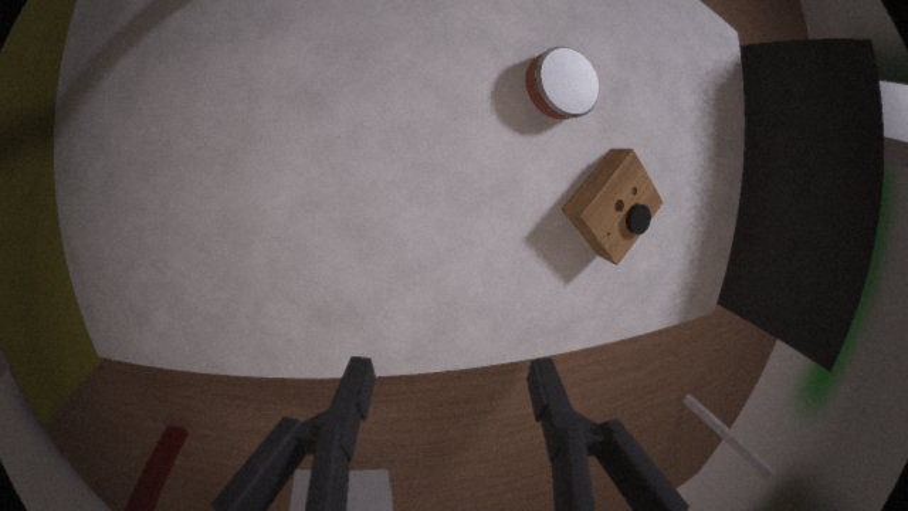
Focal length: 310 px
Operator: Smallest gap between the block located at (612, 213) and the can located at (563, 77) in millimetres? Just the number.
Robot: 69
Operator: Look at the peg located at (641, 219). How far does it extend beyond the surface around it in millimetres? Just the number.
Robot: 9
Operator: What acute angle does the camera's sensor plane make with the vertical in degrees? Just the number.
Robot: 69
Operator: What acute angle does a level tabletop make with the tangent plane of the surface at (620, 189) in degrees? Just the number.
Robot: 0
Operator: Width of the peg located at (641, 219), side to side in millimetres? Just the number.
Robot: 39
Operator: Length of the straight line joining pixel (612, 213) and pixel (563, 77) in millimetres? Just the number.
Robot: 167
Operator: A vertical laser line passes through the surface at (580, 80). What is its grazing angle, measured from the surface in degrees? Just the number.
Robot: 90
